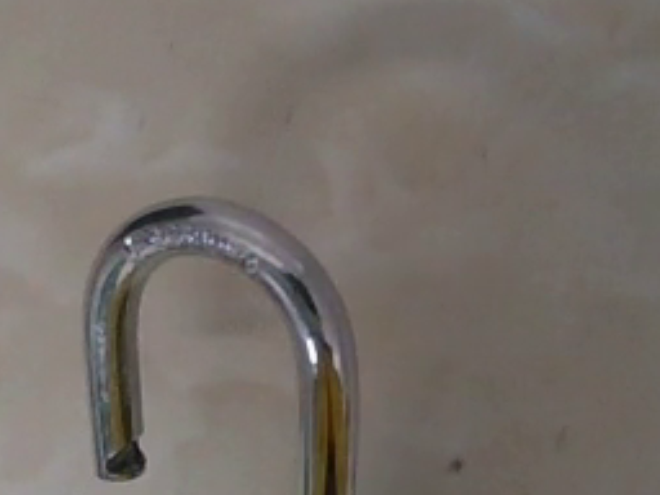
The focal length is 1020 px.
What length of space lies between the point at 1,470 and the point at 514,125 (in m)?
0.07

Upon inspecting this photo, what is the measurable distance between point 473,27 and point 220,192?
0.03 metres

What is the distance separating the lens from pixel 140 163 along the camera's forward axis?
0.357 ft

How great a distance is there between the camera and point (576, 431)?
0.344 ft

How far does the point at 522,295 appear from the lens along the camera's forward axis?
0.10 m

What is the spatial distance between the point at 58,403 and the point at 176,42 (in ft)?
0.14

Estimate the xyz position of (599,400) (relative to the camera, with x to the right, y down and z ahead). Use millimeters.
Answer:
(28, 16, 104)

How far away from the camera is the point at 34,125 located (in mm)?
110

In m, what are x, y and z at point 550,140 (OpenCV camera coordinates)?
(0.022, -0.011, 0.102)

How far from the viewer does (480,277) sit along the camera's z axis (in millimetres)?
104

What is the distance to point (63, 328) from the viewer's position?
0.11m

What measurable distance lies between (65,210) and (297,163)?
0.086 feet

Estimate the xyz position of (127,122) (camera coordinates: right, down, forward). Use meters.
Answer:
(-0.021, -0.013, 0.108)

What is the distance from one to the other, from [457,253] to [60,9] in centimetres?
4.9

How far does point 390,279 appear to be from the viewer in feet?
0.35

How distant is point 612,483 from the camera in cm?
10.5

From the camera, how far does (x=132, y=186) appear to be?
0.11 m

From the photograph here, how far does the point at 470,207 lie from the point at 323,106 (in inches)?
0.72
